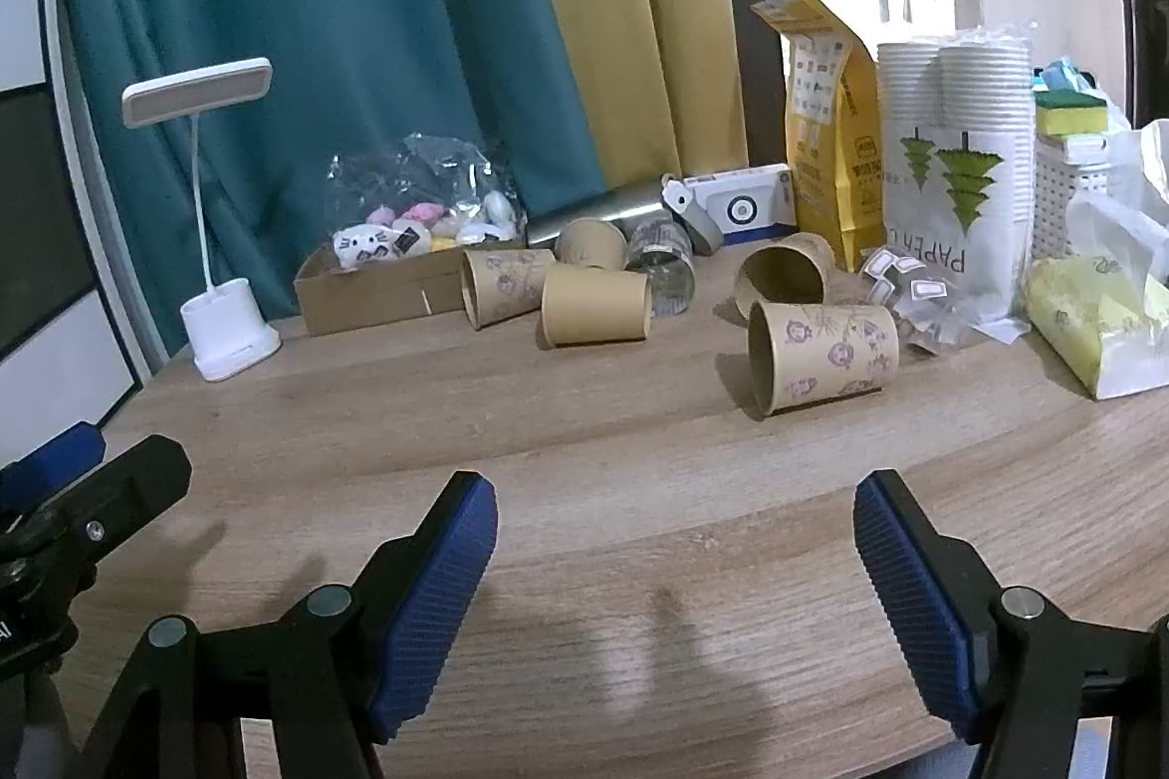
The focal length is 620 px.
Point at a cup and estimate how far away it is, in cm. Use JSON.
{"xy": [809, 352], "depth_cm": 35.0}
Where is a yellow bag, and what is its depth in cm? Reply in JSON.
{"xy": [830, 114], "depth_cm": 51.6}
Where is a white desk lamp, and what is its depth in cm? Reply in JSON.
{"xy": [227, 334], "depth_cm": 53.9}
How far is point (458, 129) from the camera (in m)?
0.655
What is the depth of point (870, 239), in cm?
54.8
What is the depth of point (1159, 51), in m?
0.799
